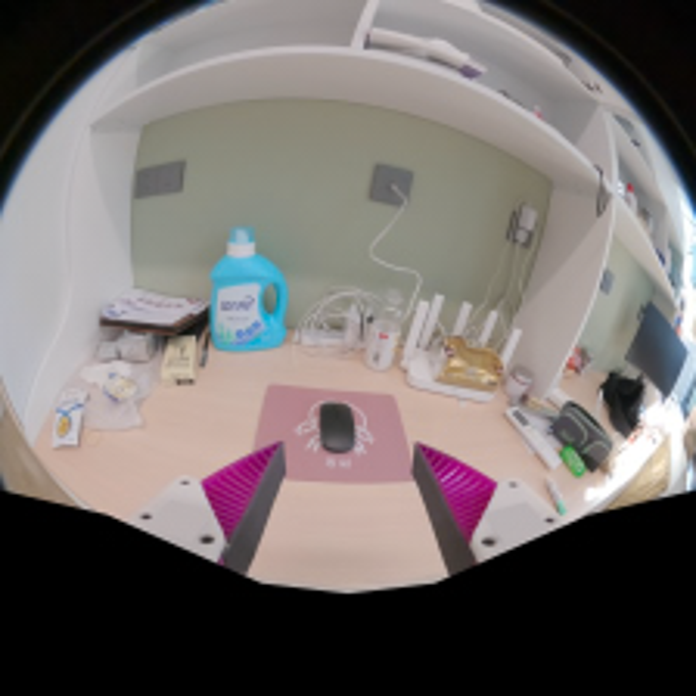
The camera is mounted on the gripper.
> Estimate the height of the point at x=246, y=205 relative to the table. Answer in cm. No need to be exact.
Its height is 32 cm.
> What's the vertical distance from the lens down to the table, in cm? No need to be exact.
It's 37 cm up.
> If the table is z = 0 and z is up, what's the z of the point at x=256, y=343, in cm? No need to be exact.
Its height is 2 cm.
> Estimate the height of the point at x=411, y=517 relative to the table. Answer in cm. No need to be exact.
It's 0 cm up.
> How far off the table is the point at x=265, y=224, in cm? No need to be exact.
It's 27 cm up.
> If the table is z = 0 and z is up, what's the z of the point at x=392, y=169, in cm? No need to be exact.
Its height is 45 cm.
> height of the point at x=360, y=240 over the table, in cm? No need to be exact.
It's 26 cm up.
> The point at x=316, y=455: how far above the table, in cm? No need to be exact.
Its height is 0 cm.
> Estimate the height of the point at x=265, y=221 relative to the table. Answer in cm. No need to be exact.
It's 28 cm up.
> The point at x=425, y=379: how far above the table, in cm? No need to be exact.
It's 3 cm up.
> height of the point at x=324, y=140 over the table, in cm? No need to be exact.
Its height is 49 cm.
